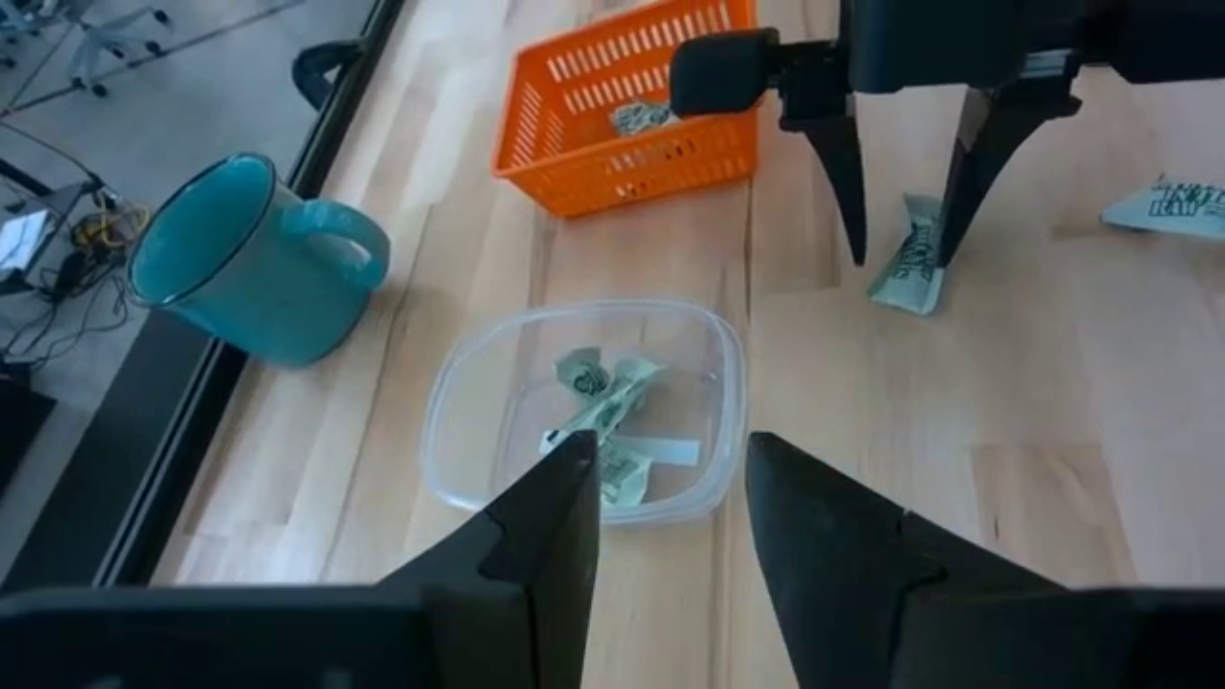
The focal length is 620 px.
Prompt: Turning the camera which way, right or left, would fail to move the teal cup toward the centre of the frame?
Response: Right.

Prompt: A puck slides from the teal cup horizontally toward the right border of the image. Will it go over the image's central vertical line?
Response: Yes.

